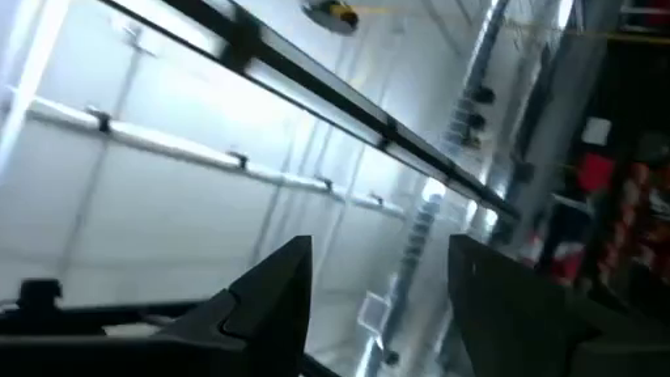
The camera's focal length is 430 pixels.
Query: what depth is pixel (153, 162) at
Reply in plain English.
Result: The camera is 2.32 m from pixel (153, 162).
Query: Pick the nearer of pixel (589, 92) and pixel (111, 207). Reply in plain English.
Result: Pixel (111, 207), by the look of it.
Query: How much distance lies between pixel (153, 162) and pixel (589, 92), point to point? Reply in plain English.
Result: ~4.37 m
Query: From the camera, how far is pixel (170, 221)? Reply in plain English.
Result: Roughly 2.53 m from the viewpoint.
Query: From the camera, how far is pixel (132, 117)? Reply in plain English.
Result: It's 2.16 m away.
Query: Please compute the straight-line distance between pixel (170, 157) and pixel (170, 221). Reply in plain English.
Result: Estimated: 0.40 m.
Query: Judging by depth only, is pixel (170, 157) nearer to the viewer than pixel (402, 32)? (Y/N)
Result: Y
